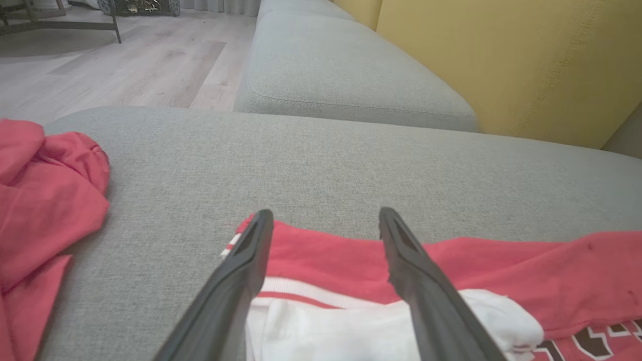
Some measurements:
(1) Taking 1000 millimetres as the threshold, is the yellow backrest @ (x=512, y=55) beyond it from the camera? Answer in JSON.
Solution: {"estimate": false}
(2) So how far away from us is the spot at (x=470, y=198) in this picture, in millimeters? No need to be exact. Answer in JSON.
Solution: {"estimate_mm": 261}
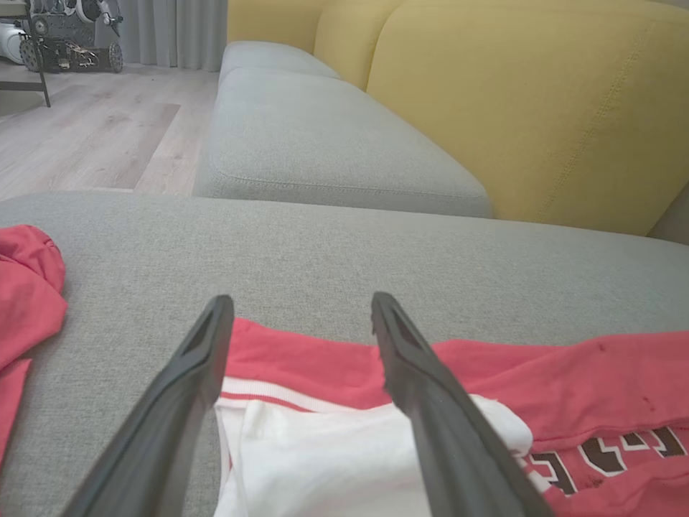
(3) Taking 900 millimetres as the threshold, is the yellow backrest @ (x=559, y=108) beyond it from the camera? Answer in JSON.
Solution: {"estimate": false}
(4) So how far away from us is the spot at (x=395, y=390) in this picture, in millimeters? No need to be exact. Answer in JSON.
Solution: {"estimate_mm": 86}
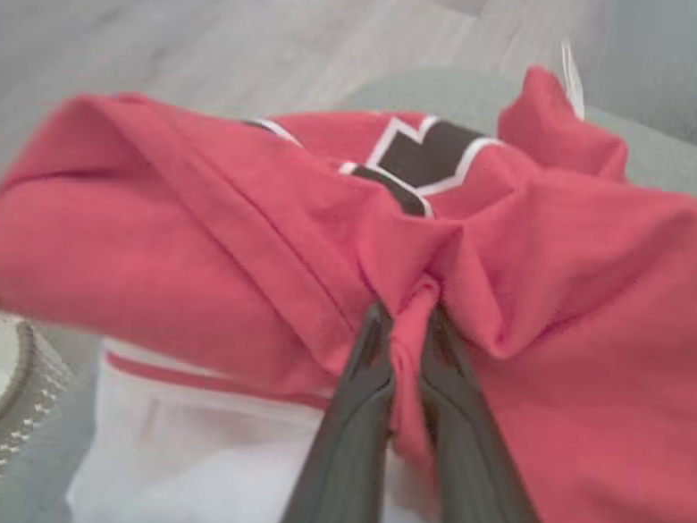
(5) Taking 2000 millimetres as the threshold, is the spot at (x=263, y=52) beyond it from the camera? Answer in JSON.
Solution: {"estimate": false}
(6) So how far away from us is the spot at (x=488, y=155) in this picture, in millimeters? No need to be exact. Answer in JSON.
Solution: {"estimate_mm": 123}
